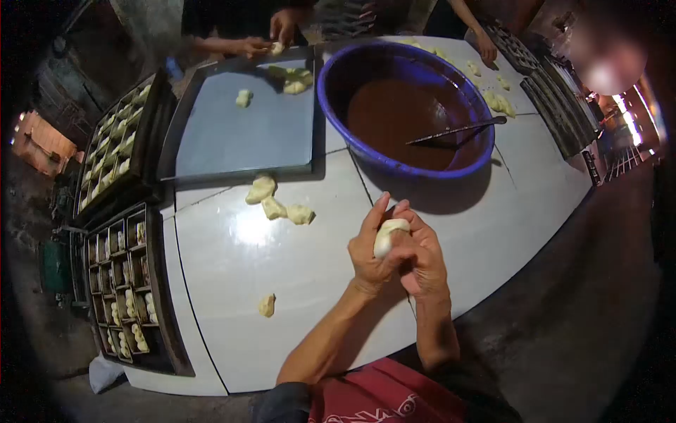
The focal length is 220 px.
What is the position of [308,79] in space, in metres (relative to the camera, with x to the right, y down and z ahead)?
(-0.090, -0.396, 0.553)

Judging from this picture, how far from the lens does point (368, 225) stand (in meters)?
0.258

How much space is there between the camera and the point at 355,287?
0.309 m

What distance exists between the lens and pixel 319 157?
50.5 centimetres

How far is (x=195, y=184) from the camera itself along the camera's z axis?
18.89 inches

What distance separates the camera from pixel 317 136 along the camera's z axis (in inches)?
19.68

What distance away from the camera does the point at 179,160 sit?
19.34 inches

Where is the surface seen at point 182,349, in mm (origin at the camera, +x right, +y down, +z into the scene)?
(-405, 352, 365)

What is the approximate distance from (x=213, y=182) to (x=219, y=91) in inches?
13.65

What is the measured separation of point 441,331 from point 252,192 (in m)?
0.471

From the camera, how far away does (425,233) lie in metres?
0.271

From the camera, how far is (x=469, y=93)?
442 millimetres

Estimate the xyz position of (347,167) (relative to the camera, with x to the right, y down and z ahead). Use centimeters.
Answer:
(2.2, -10.9, 50.7)

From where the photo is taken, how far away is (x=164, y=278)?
413 mm

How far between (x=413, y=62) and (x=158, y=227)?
2.841ft
